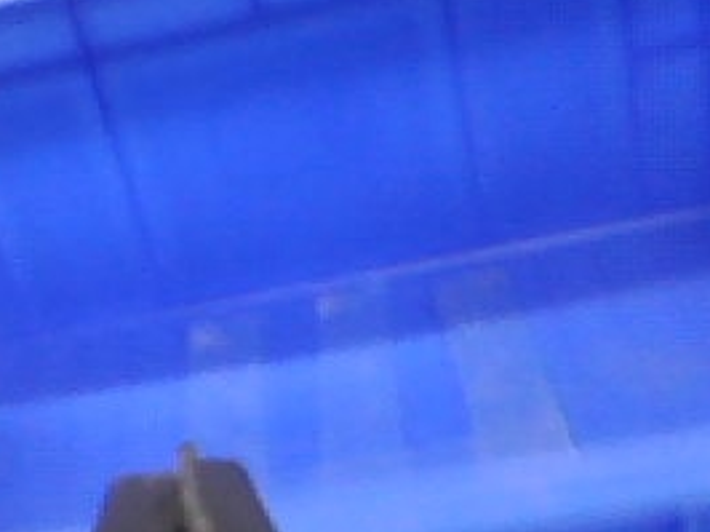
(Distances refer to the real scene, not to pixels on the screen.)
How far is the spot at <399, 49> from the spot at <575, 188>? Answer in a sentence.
The 3D distance between the spot at <399, 49> and the spot at <575, 188> comes to 0.097 m.
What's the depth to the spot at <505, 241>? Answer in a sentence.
The distance from the camera to the spot at <505, 241> is 0.566 m.
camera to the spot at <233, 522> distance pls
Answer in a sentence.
Looking through the camera, the spot at <233, 522> is about 0.101 m away.
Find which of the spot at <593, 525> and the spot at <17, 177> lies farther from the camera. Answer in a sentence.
Given the spot at <593, 525> and the spot at <17, 177>, the farther one from the lens is the spot at <17, 177>.
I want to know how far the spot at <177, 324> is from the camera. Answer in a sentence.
The distance from the camera to the spot at <177, 324> is 0.566 m.
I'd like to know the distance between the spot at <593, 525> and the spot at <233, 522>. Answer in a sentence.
The spot at <593, 525> and the spot at <233, 522> sit about 0.138 m from each other.
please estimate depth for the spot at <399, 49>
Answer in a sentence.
From where the picture was taken, the spot at <399, 49> is about 0.515 m away.
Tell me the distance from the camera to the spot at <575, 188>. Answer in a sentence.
The spot at <575, 188> is at a depth of 0.555 m.
